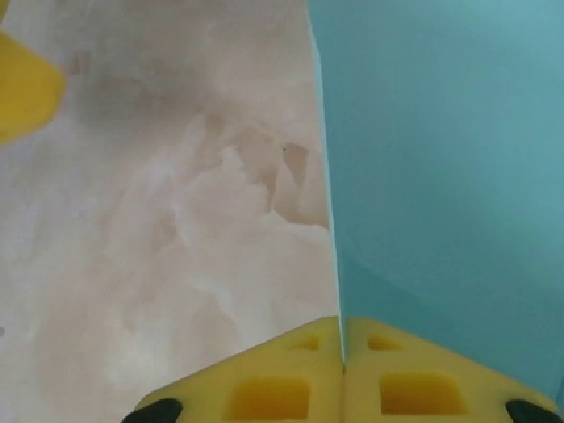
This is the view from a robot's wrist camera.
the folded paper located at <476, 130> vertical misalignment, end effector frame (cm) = up by 2
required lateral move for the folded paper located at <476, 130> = right
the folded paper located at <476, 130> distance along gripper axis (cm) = 5
